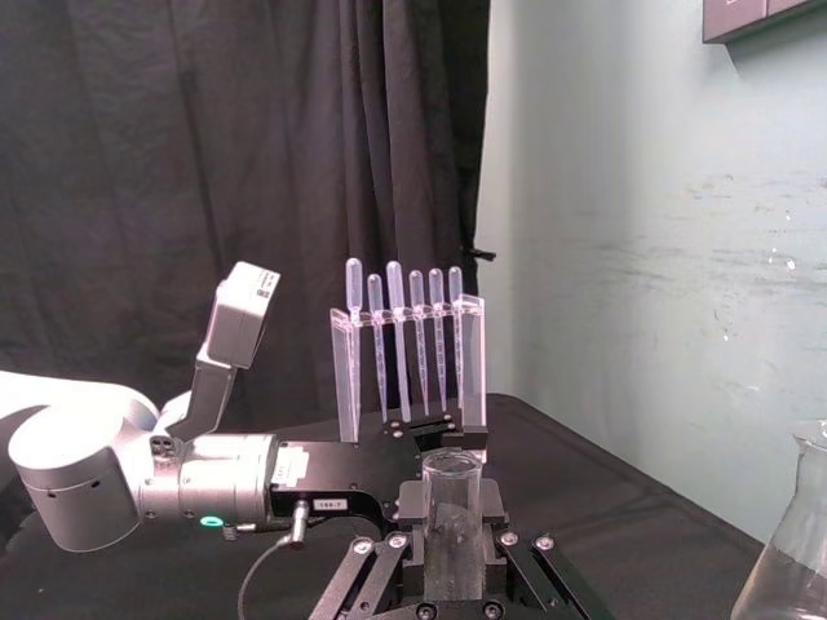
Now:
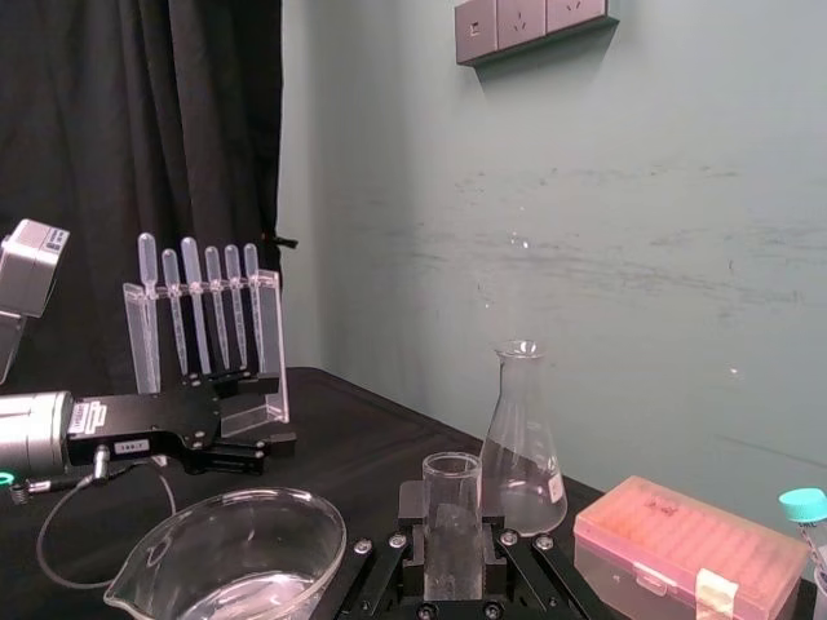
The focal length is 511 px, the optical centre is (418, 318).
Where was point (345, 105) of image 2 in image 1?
[553, 106]
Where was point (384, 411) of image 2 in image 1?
[596, 463]
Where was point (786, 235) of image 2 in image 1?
out of view
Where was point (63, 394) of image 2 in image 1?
[270, 437]
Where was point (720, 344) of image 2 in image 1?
out of view
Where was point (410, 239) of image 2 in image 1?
[625, 254]
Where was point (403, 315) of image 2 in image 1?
[612, 340]
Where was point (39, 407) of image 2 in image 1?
[247, 452]
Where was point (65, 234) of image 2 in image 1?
[275, 277]
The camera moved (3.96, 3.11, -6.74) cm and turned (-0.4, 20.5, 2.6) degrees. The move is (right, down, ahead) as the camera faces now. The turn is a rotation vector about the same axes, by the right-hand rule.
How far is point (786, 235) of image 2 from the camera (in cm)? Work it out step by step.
Match in image 1: out of view, so can't triangulate
Depth ≈ 53.9 cm
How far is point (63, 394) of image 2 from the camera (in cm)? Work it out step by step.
Match in image 1: (270, 437)
Lens distortion: small
Corrected for the turn = (270, 437) rotated by (0.4, -20.5, -2.6) degrees = (46, 469)
Disparity in y = 469 - 394 = 75 px
Pixels from centre = 469 - 318 = 151 px
Depth = (focal length * move down - pixels from centre * move ahead) / disparity = (511 * 3.11 - 151 * (-6.74)) / 75 = (1589.21 - (-1017.74)) / 75 = 2606.95 / 75 = 34.8 cm
